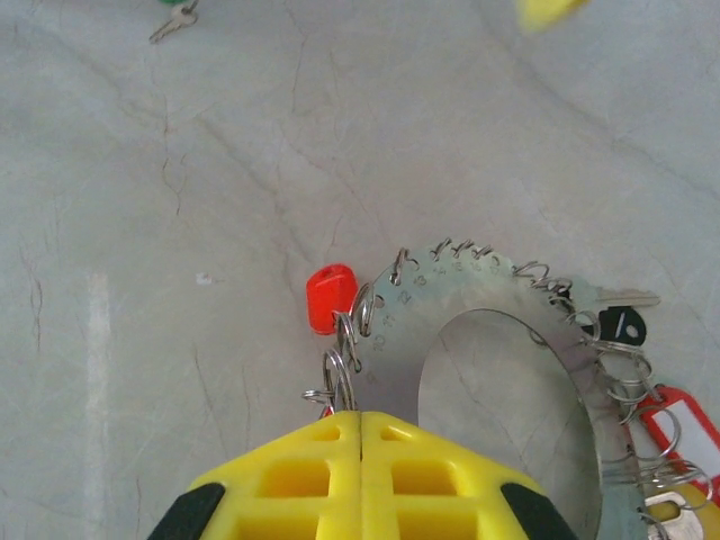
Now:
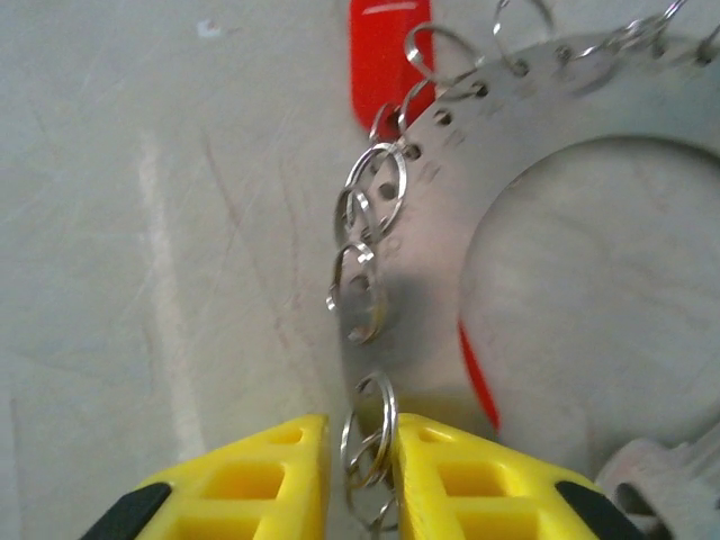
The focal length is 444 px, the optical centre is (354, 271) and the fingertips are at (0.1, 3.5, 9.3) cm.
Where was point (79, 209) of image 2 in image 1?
[102, 395]
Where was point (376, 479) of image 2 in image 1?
out of view
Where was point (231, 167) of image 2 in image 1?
[210, 369]
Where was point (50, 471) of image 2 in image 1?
out of view
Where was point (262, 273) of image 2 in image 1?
[225, 442]
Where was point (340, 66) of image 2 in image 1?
[285, 306]
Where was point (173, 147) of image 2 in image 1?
[173, 355]
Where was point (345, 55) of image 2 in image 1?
[289, 300]
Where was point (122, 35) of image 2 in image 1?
[146, 279]
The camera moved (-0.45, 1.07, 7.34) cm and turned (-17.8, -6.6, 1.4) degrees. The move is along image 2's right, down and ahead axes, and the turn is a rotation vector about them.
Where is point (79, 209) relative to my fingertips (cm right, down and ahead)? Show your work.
In image 1: (102, 395)
Lens distortion: small
With the camera's turn undone = (102, 395) rotated by (17.8, 6.6, -1.4) degrees = (175, 256)
Shift in x = 175 - 79 = 96 px
Pixels from centre = 175 - 354 = -179 px
Depth = (focal length * move right - pixels from centre * move ahead) / shift = (444 * (-0.45) - (-179) * 7.34) / 96 = (-199.8 - (-1313.86)) / 96 = 1114.06 / 96 = 11.6 cm
Right of the camera = (x - centre x) * depth / focal length = (79 - 354) * 11.6 / 444 = -7.2 cm
Down from the camera = (y - centre y) * depth / focal length = (209 - 271) * 11.6 / 444 = -1.6 cm
From the fingertips = (right, down, depth) - fingertips = (-7.2, -1.6, 11.6) - (0.1, 3.5, 9.3) = (-7.3, -5.1, 2.3) cm
Between the fingers? no
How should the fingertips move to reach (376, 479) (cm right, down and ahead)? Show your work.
In image 1: out of view, so can't triangulate
Estimated depth ~ 10.0 cm
Right of the camera = (x - centre x) * depth / focal length = (376 - 354) * 10.0 / 444 = 0.5 cm
Down from the camera = (y - centre y) * depth / focal length = (479 - 271) * 10.0 / 444 = 4.7 cm
From the fingertips = (right, down, depth) - fingertips = (0.5, 4.7, 10.0) - (0.1, 3.5, 9.3) = (0.4, 1.2, 0.7) cm
Between the fingers? maybe
